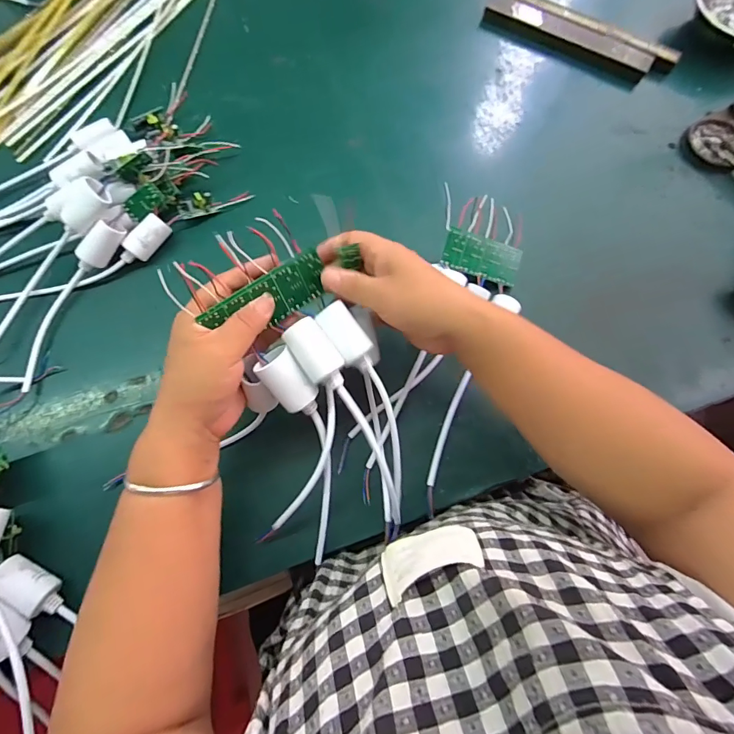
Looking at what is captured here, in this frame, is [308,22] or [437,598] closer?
[437,598]

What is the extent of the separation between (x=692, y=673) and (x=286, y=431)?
1.132ft

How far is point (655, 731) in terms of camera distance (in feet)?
0.50

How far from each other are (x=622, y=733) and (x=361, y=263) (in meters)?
0.28

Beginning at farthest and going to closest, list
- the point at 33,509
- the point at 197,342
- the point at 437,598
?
the point at 33,509, the point at 197,342, the point at 437,598

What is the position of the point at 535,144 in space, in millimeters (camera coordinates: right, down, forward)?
(195, -260, 466)

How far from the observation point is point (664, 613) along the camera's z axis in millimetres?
202

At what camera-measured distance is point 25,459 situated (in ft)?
1.19

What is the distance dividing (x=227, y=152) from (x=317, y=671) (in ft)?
1.52

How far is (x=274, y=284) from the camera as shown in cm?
30.1

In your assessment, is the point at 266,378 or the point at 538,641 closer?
the point at 538,641

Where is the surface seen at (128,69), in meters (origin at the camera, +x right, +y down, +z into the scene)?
(-0.281, -0.352, 0.454)

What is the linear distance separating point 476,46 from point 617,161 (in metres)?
0.23

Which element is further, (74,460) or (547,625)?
(74,460)

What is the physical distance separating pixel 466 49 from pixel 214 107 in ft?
1.04

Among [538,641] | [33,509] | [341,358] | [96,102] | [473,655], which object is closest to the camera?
[538,641]

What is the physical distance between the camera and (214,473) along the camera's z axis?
1.015 ft

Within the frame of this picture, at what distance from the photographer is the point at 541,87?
1.553ft

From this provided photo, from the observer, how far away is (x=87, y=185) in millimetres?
357

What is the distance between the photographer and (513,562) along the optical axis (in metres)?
0.23

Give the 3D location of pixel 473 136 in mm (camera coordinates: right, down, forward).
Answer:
(125, -272, 469)

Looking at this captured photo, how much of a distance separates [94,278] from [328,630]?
1.223 ft

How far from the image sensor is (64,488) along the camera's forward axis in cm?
37.1
